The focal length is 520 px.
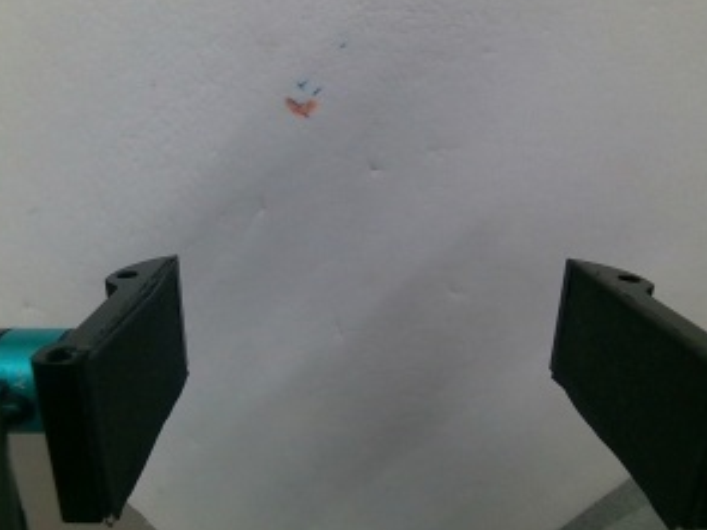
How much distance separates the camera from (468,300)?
157mm

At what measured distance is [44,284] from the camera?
166 millimetres

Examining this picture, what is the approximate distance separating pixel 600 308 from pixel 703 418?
2.6 centimetres

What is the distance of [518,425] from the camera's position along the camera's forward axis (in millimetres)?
157

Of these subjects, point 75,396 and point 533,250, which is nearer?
point 75,396

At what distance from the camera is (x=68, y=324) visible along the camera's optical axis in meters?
0.165

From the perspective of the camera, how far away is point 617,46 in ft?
0.500

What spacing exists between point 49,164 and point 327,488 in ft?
0.452

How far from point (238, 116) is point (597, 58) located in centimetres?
10.7

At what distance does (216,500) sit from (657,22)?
19.4 centimetres

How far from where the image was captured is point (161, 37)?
161 millimetres

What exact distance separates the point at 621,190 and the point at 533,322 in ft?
0.148

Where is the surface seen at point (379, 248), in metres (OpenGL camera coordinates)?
(0.008, 0.005, -0.159)

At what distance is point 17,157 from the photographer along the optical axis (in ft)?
0.542

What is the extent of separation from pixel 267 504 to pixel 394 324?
0.070m

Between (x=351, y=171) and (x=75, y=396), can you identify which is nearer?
(x=75, y=396)

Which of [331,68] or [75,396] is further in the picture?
[331,68]

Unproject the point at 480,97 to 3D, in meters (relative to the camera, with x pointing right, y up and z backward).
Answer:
(0.037, 0.049, -0.156)

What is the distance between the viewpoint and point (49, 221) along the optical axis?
165 millimetres

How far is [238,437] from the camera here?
164 millimetres

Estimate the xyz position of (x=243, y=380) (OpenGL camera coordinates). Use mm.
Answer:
(-35, -36, -163)
